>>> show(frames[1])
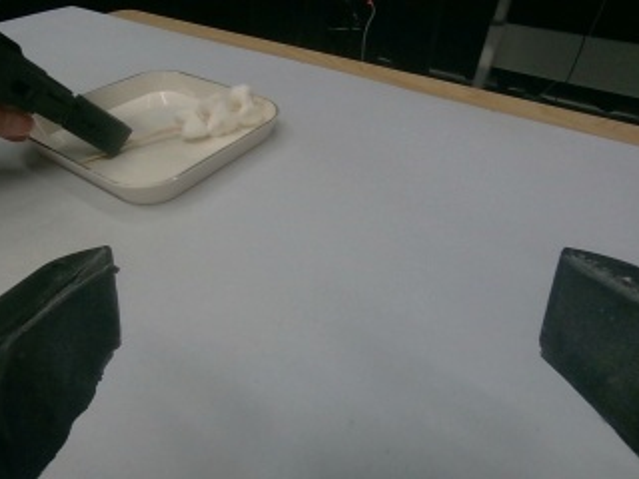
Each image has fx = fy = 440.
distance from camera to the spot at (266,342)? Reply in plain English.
In camera coordinates, the spot at (266,342) has a depth of 19.3 cm.

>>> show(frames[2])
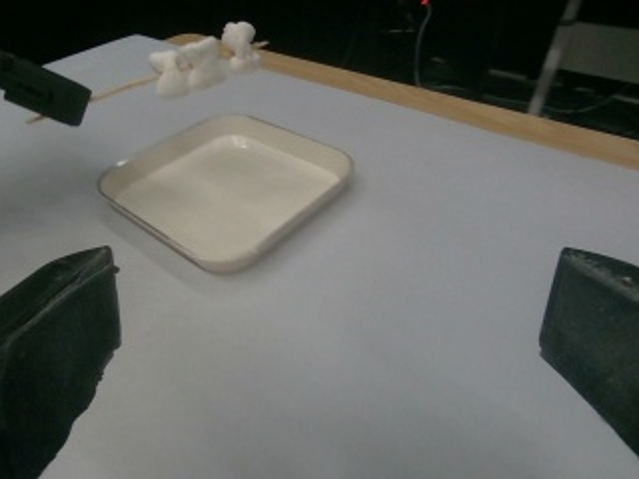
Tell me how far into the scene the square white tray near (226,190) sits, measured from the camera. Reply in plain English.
The camera is separated from the square white tray near (226,190) by 32.6 cm.

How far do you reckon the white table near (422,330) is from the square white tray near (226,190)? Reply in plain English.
The vector from the white table near (422,330) to the square white tray near (226,190) has a length of 17.7 cm.

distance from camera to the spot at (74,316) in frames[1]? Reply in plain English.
The depth of the spot at (74,316) in frames[1] is 6.7 cm.

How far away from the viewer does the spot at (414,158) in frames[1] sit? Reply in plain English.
The camera depth at the spot at (414,158) in frames[1] is 32.3 cm.

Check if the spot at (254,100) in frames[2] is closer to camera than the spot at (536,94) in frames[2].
yep

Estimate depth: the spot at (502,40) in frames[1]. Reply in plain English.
Measured from the camera, the spot at (502,40) in frames[1] is 154.0 cm away.

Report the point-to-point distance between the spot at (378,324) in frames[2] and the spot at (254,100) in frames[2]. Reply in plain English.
The 3D distance between the spot at (378,324) in frames[2] and the spot at (254,100) in frames[2] comes to 30.4 cm.

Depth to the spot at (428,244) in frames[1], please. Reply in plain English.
From where the picture was taken, the spot at (428,244) in frames[1] is about 25.1 cm away.

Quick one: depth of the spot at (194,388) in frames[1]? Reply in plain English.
The image puts the spot at (194,388) in frames[1] at a depth of 17.4 cm.

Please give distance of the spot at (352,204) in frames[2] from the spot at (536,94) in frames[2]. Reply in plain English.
As the crow flies, the spot at (352,204) in frames[2] to the spot at (536,94) in frames[2] is 152.5 cm.

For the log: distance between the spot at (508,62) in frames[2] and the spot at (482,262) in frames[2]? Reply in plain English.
The distance of the spot at (508,62) in frames[2] from the spot at (482,262) in frames[2] is about 167.7 cm.

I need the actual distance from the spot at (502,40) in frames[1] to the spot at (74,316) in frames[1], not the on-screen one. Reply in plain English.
Straight-line distance, the spot at (502,40) in frames[1] to the spot at (74,316) in frames[1]: 176.1 cm.

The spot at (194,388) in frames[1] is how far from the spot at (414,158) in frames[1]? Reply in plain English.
distance from the spot at (414,158) in frames[1] to the spot at (194,388) in frames[1] is roughly 22.6 cm

